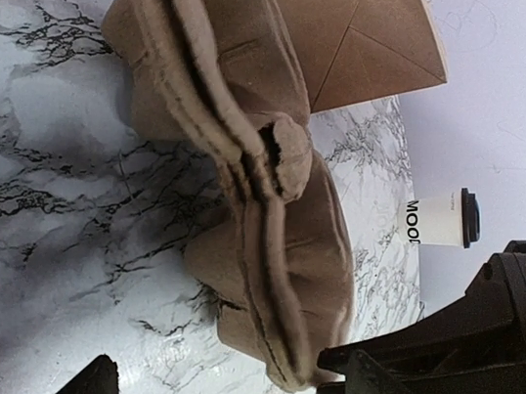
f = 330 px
How much space is there between your fingertips and the black lid seen at (470, 213)? A rough figure will do.
~44 cm.
Which way is the takeout coffee seen at (447, 219) from the fingertips, left or right, and how far? A rough figure will do.
Right 30 cm.
Along the approach direction, how far must the gripper still advance to reach the takeout coffee seen at (447, 219)? A rough figure will do.
~28 cm.
